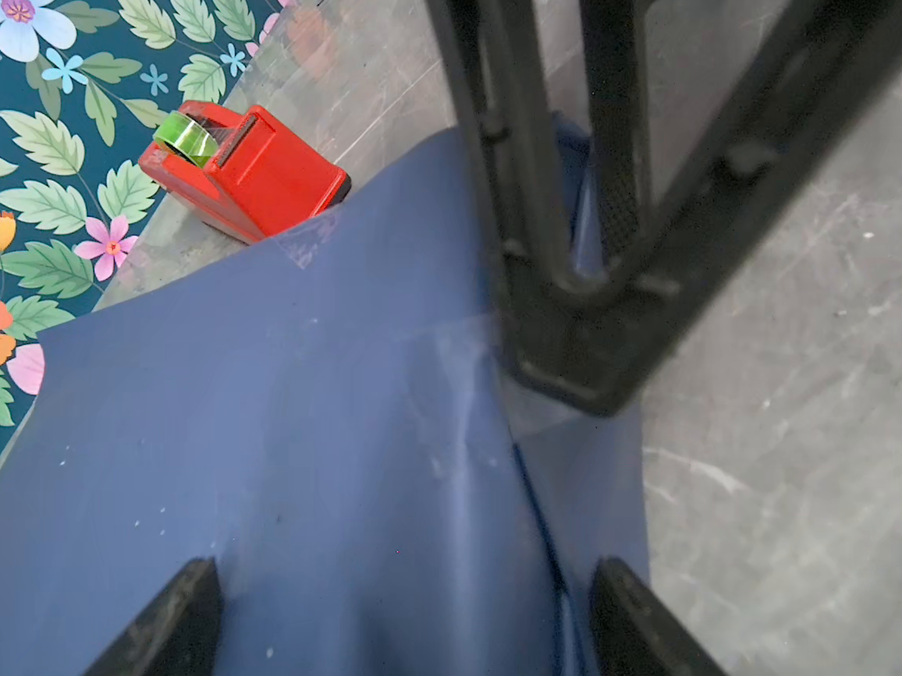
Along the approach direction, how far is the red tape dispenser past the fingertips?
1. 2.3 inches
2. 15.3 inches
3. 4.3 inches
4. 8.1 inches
4
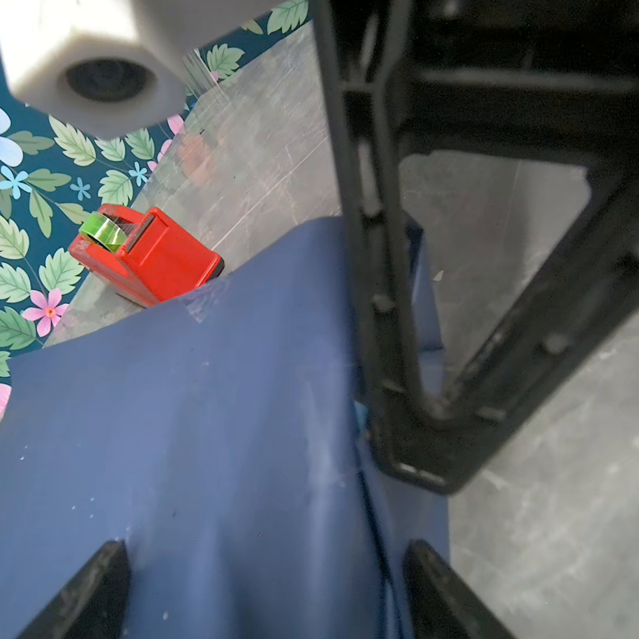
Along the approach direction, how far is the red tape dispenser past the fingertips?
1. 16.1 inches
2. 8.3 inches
2
